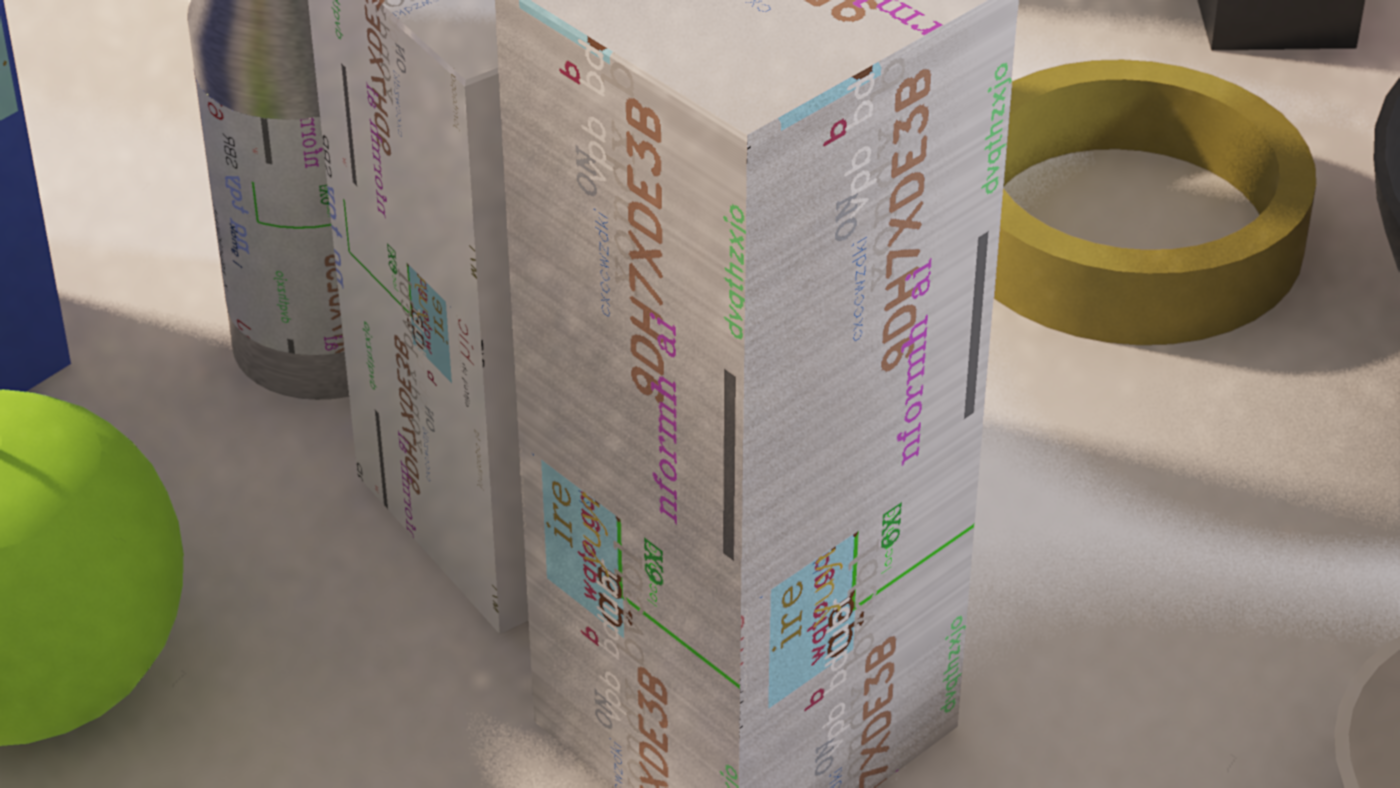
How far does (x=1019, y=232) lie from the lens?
76.1 cm

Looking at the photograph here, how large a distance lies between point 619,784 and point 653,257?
15.6cm

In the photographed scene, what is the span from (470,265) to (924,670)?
13.2 centimetres

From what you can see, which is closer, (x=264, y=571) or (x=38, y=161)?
(x=264, y=571)

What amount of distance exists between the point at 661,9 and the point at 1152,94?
1.039 feet

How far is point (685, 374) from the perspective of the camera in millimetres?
547

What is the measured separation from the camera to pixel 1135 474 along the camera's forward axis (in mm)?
727

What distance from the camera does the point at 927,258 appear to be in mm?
557

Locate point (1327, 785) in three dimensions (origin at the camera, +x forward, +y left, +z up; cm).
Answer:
(65.1, -13.9, -8.6)

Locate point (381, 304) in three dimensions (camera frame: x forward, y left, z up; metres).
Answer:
(0.667, 0.072, 0.020)

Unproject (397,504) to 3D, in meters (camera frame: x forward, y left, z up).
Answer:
(0.709, 0.073, -0.027)

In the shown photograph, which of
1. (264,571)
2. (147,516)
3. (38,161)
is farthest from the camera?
(38,161)

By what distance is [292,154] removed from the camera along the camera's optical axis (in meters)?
0.70

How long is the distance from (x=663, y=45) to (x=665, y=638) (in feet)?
0.45

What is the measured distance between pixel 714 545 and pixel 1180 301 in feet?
0.75

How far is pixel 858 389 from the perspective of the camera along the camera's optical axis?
56.2cm

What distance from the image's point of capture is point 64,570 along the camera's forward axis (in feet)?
2.02

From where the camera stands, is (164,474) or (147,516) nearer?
(147,516)

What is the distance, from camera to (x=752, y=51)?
0.52 m

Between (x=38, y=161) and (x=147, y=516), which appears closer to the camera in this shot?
(x=147, y=516)

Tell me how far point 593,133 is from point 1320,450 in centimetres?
27.2

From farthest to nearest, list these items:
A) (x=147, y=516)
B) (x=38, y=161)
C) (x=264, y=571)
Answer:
(x=38, y=161)
(x=264, y=571)
(x=147, y=516)

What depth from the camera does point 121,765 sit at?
2.149 ft
